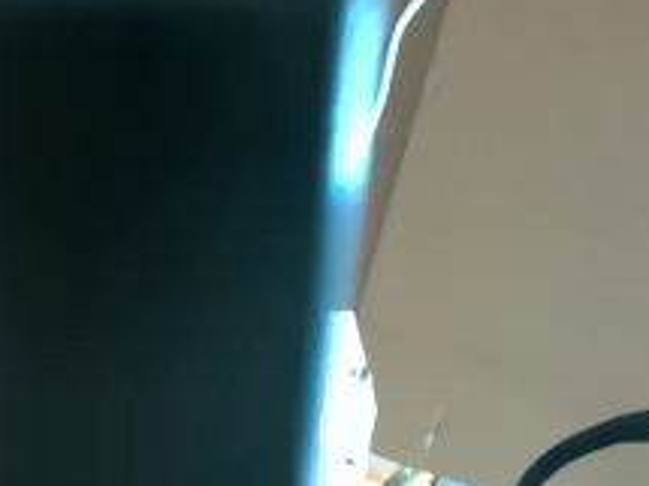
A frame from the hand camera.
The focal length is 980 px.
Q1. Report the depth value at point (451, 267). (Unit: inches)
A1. roughly 39.8 inches

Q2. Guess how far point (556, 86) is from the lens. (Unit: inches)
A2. roughly 37.6 inches

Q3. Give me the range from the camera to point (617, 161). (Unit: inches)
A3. roughly 37.7 inches

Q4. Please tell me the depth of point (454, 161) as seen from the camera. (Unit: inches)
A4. roughly 39.0 inches

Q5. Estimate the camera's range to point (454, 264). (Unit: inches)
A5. roughly 39.8 inches

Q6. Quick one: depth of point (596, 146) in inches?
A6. roughly 37.7 inches

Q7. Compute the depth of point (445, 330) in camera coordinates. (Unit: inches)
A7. roughly 40.4 inches

